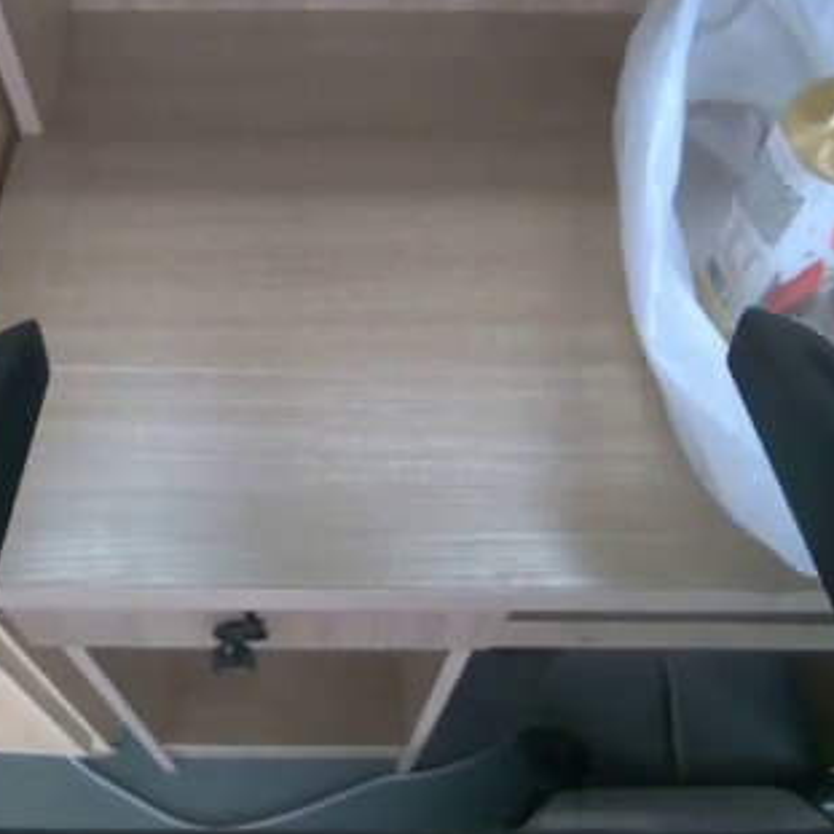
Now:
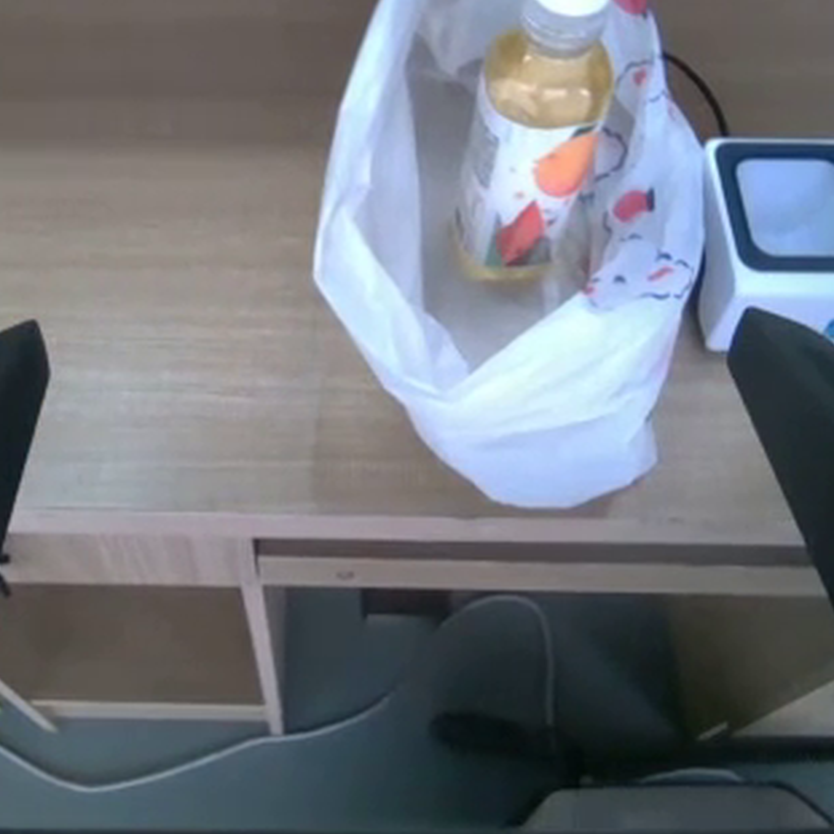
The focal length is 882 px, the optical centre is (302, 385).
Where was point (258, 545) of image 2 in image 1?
[513, 616]
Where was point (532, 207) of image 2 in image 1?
[816, 265]
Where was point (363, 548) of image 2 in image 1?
[620, 615]
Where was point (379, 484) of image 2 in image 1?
[676, 558]
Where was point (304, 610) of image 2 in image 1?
hidden
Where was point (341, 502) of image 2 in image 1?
[642, 579]
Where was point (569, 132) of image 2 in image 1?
out of view
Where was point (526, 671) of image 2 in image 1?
[652, 704]
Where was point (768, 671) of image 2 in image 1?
out of view
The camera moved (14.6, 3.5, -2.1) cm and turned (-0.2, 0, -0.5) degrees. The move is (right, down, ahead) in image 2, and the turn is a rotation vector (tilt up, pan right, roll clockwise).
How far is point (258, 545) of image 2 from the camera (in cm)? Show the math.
In image 1: (513, 616)
Lens distortion: small
With the camera's turn undone = (513, 616) rotated by (0.2, 0, 0.5) degrees = (511, 615)
Parallax in x = 511 - 258 = 253 px
Pixels from centre = 511 - 302 = 209 px
Depth = (focal length * move right - pixels from centre * move ahead) / parallax = (882 * 14.6 - 209 * (-2.1)) / 253 = (12877.2 - (-438.9)) / 253 = 13316.1 / 253 = 52.6 cm
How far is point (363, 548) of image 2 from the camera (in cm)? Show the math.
In image 1: (620, 615)
Lens distortion: small
With the camera's turn undone = (620, 615) rotated by (0.2, 0, 0.5) degrees = (618, 614)
Parallax in x = 618 - 363 = 255 px
Pixels from centre = 618 - 302 = 316 px
Depth = (focal length * move right - pixels from centre * move ahead) / parallax = (882 * 14.6 - 316 * (-2.1)) / 255 = (12877.2 - (-663.6)) / 255 = 13540.8 / 255 = 53.1 cm
